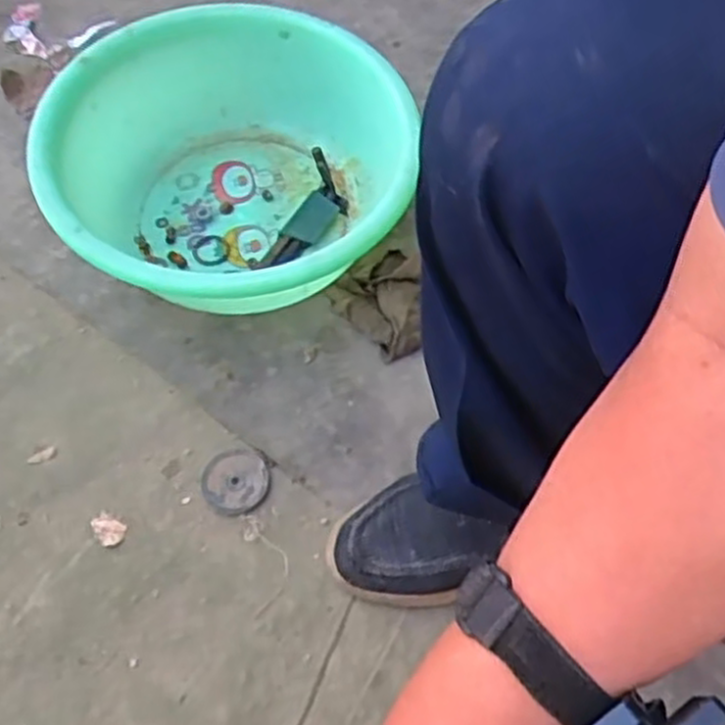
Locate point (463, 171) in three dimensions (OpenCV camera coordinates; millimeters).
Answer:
(38, -72, 293)

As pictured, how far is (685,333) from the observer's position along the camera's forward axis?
0.263 metres

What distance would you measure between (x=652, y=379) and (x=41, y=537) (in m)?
0.568

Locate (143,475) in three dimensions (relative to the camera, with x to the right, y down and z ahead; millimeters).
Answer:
(-193, 100, 700)

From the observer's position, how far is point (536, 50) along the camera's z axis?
26.9cm

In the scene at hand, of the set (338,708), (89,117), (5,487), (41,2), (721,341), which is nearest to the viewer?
(721,341)

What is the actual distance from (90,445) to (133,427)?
0.133 feet

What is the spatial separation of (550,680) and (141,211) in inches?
27.28

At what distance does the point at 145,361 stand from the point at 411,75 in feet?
1.598

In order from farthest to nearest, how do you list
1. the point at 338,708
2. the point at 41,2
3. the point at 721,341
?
the point at 41,2, the point at 338,708, the point at 721,341

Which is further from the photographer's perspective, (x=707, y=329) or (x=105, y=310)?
(x=105, y=310)

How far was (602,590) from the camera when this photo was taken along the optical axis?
0.889 feet

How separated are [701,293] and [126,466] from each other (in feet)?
1.868

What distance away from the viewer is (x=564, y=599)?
0.908 feet

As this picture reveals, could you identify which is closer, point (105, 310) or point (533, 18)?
point (533, 18)

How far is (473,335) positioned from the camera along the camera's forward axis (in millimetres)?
388

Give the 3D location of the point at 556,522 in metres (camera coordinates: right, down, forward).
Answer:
(0.071, 0.059, 0.286)

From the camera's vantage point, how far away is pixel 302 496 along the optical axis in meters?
0.690

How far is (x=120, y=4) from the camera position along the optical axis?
996 millimetres

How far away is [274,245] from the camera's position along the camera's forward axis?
805 millimetres

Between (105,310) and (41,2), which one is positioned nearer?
(105,310)

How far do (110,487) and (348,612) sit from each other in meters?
0.236

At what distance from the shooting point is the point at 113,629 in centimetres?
63.4
